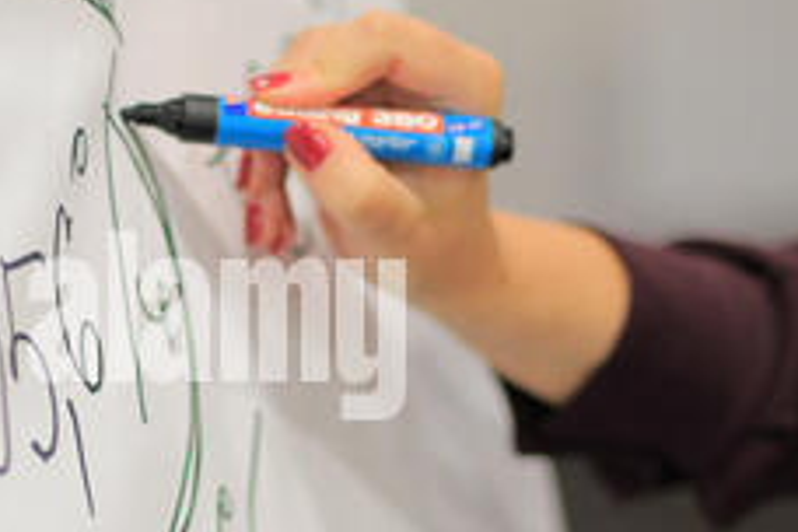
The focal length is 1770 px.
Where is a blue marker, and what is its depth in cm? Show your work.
Pixel: (355, 120)
Opposite edges: (124, 113), (509, 145)
Size in the image = sqrt((509 - 124)**2 + (145 - 113)**2) = 386 px
Actual size ~ 14.0 cm
Depth = focal length * actual size / size in the image = 1770 * 14.0 / 386 = 64.2 cm
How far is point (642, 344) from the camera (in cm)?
79.9
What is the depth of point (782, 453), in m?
0.83
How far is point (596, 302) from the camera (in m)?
0.79
